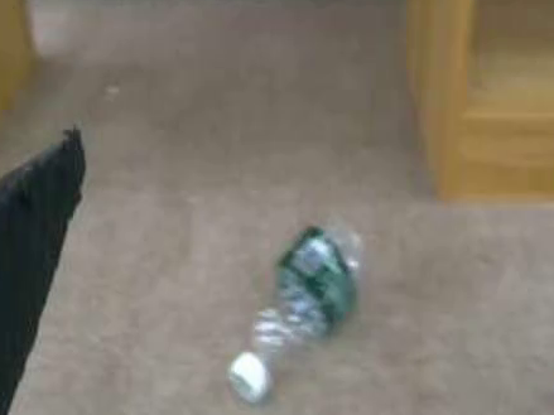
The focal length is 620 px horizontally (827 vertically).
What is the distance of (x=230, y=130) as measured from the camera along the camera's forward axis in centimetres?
89.4

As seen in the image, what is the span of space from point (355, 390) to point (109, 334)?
0.250m

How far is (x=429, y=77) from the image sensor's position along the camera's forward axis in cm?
79.6

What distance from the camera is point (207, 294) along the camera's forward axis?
665 mm

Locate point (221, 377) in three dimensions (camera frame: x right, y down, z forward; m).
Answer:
(-0.052, 0.120, 0.590)

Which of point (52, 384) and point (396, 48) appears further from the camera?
point (396, 48)

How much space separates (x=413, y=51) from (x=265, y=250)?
0.375m

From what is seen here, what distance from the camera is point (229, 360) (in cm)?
60.4

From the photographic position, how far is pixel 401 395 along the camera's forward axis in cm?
56.4

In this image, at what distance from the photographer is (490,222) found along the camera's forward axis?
2.373 feet

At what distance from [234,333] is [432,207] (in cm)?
28.0

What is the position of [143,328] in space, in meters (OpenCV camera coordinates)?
(-0.136, 0.091, 0.634)

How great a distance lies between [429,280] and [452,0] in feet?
0.765

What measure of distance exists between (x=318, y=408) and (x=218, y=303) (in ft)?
0.490

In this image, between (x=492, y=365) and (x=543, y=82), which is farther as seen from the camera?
(x=543, y=82)

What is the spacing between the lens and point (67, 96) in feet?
3.219

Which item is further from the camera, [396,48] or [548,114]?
[396,48]

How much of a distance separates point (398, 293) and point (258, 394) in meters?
0.182

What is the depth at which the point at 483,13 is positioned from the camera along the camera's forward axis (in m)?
0.910

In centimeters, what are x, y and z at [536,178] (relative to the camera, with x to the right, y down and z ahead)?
(31.0, -2.6, 73.1)

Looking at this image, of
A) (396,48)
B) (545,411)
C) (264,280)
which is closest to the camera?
(545,411)

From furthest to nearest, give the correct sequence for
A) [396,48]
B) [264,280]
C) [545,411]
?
[396,48] > [264,280] > [545,411]

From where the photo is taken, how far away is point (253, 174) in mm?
815
